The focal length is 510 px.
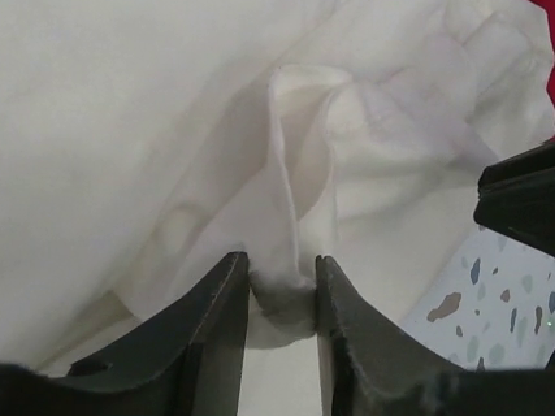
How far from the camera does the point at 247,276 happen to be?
0.147 metres

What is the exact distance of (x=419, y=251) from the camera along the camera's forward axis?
0.885ft

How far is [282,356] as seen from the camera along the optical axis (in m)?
0.220

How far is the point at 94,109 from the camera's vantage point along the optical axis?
0.168m

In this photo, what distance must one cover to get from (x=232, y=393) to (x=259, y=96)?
0.392 ft

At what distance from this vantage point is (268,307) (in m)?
0.148

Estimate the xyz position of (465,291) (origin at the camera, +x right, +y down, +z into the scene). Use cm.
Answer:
(11.2, 5.0, 29.6)

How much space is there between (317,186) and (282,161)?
0.014 meters

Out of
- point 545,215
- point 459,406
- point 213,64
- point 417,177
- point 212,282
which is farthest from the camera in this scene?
point 417,177

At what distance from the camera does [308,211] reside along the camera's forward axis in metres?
0.160

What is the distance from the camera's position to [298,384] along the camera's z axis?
8.91 inches

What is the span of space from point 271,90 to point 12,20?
82mm

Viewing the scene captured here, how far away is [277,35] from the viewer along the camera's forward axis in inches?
8.19

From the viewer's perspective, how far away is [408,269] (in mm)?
266

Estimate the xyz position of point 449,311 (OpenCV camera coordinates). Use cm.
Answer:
(9.9, 5.9, 28.8)

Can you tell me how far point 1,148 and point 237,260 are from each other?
8.0cm

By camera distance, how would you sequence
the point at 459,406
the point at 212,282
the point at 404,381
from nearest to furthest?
the point at 459,406
the point at 404,381
the point at 212,282

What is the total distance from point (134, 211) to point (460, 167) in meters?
0.143

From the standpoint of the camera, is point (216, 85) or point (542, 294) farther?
point (542, 294)

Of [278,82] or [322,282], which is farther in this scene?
[278,82]

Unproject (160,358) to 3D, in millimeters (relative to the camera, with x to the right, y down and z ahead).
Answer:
(-17, 22, 78)

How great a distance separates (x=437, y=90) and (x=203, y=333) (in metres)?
0.185
